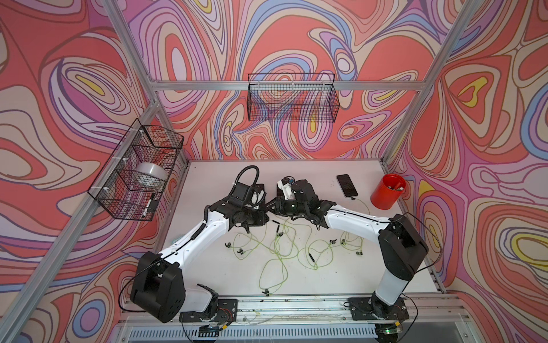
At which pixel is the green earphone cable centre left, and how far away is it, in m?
(271, 292), 0.796 m
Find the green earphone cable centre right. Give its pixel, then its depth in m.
(308, 247), 0.899 m
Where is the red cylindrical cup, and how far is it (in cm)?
(391, 187), 101.3 cm
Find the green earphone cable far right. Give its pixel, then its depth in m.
(358, 251), 0.886 m
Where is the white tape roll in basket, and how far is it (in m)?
(153, 169), 0.754 m
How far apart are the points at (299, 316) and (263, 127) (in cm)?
85.7
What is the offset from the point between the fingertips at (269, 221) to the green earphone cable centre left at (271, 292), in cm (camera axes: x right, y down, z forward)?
0.6, 26.4, -3.0
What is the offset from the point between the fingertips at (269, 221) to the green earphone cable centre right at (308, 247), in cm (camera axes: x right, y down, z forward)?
16.2, 12.7, 7.3
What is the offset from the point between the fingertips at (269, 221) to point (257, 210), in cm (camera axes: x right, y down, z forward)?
-4.1, -5.4, -7.7
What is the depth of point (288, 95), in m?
0.976
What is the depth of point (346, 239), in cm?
92.0
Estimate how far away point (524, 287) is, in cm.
56.4
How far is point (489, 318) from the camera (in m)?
0.664
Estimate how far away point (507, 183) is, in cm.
60.6
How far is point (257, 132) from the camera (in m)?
1.126
